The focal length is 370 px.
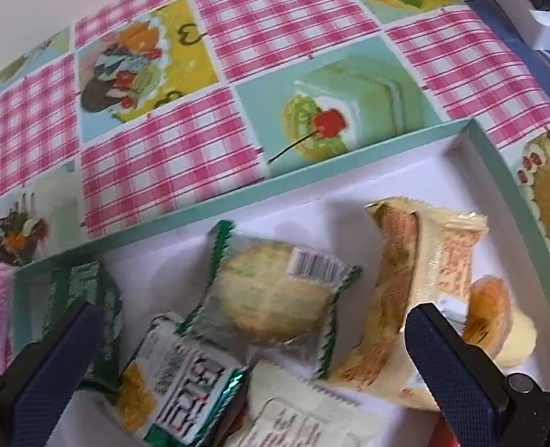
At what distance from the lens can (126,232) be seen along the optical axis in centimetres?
18.8

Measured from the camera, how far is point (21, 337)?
0.584ft

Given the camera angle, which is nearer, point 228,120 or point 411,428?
point 411,428

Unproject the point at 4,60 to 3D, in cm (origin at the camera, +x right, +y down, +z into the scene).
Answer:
(-30.2, -17.8, 29.9)

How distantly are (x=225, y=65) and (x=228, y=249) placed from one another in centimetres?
14.4

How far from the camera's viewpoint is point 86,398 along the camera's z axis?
181 millimetres

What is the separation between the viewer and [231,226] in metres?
0.194

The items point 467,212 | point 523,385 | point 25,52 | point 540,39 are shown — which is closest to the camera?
point 523,385

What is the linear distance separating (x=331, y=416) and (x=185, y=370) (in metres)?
0.069

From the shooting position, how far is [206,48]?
10.19 inches

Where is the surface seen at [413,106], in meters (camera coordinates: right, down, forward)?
(0.090, -0.073, 0.216)

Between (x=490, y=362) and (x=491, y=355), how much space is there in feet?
0.228

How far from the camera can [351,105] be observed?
0.734 feet

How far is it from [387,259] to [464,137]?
9.3cm

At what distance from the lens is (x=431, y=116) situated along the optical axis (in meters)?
0.212

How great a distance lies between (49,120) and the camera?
0.263 m

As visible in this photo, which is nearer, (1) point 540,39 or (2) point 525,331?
(2) point 525,331

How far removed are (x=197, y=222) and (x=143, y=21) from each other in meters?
0.212

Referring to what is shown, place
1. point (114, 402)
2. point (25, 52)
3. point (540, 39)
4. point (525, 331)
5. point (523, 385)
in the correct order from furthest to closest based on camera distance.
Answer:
point (25, 52)
point (540, 39)
point (114, 402)
point (525, 331)
point (523, 385)

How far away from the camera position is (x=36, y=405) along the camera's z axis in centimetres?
6.3

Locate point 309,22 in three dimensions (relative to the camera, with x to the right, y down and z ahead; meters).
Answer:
(0.029, -0.154, 0.253)

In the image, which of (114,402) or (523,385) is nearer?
(523,385)

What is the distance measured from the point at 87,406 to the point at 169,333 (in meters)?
0.084
